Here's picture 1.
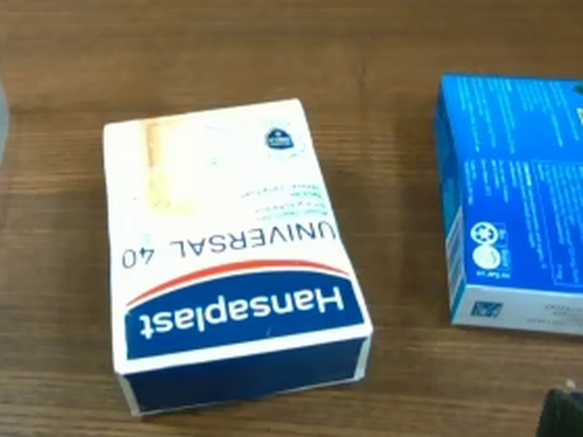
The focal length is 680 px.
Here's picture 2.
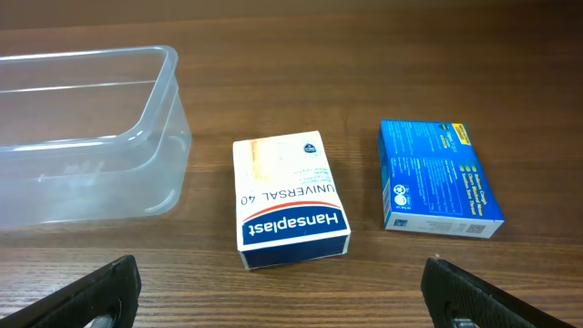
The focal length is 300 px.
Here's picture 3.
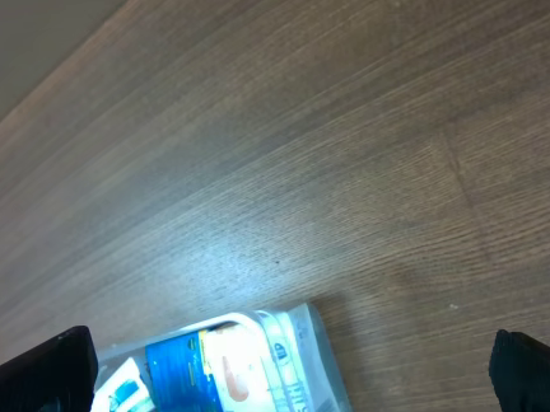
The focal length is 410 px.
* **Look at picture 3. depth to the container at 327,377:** 31 centimetres.
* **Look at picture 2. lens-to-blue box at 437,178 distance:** 24 centimetres.
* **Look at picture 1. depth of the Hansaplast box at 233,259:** 22 centimetres.
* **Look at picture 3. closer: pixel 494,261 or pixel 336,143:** Pixel 494,261.
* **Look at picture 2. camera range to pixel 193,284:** 22 centimetres.
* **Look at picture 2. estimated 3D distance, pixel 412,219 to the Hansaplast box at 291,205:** 9 centimetres.
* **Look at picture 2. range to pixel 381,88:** 38 centimetres.
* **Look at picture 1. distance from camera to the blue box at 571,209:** 25 centimetres.
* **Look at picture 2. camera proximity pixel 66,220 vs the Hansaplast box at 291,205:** The Hansaplast box at 291,205.
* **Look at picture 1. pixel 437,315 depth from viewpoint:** 26 centimetres.
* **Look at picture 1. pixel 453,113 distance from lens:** 28 centimetres.
